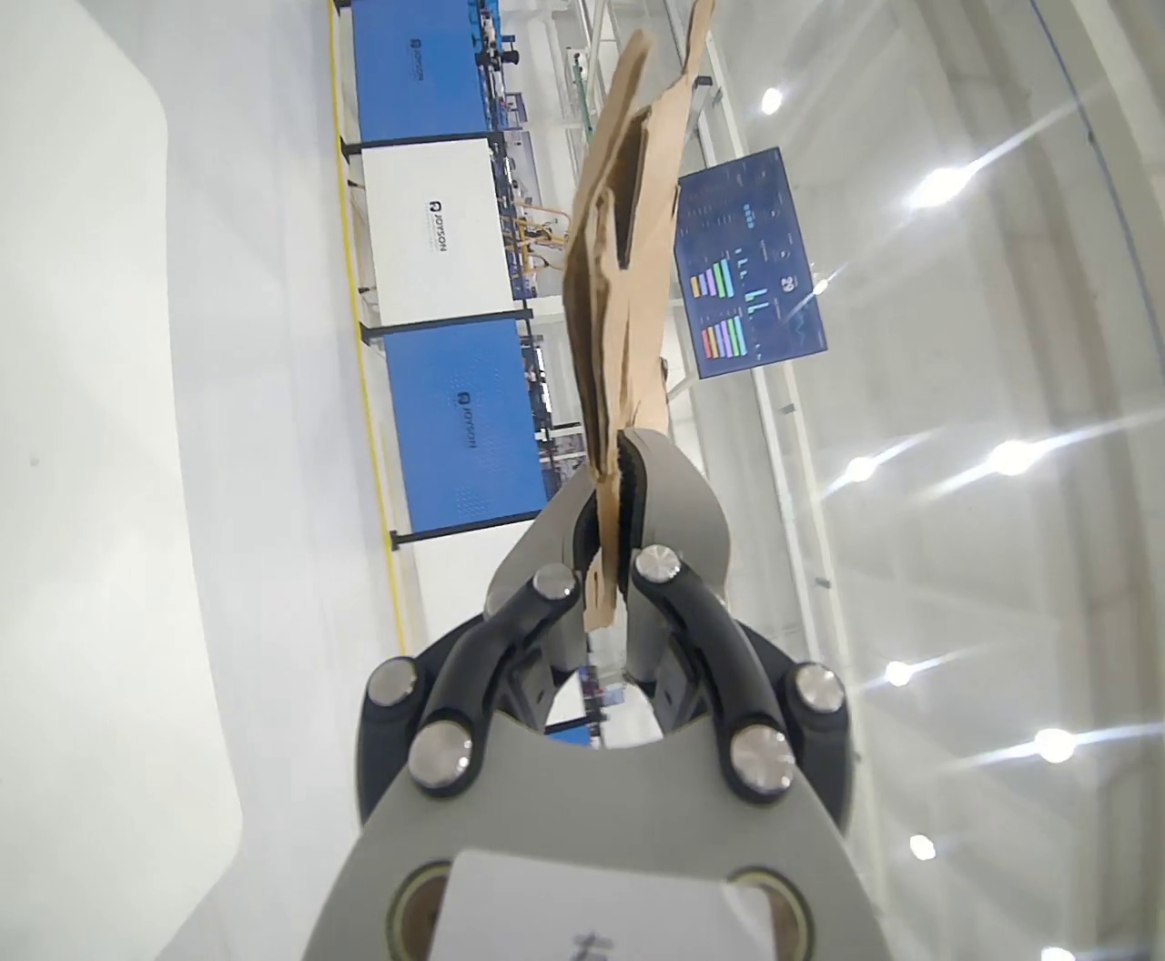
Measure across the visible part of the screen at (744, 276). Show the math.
True span ≈ 188.6 cm
Endpoints: (720, 164), (764, 366)
Span in pixels = sqrt((764 - 720)^2 + (366 - 164)^2) = 207 px
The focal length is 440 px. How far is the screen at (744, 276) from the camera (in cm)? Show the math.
Distance from the camera = focal length * true span / span in pixels = 440 * 188.6 / 207 = 400.9 cm
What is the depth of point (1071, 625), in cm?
298.4
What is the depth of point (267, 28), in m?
2.20
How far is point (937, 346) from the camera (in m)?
3.47
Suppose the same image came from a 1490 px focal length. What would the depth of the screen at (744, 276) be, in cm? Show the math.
Distance from the camera = focal length * true span / span in pixels = 1490 * 188.6 / 207 = 1357.6 cm
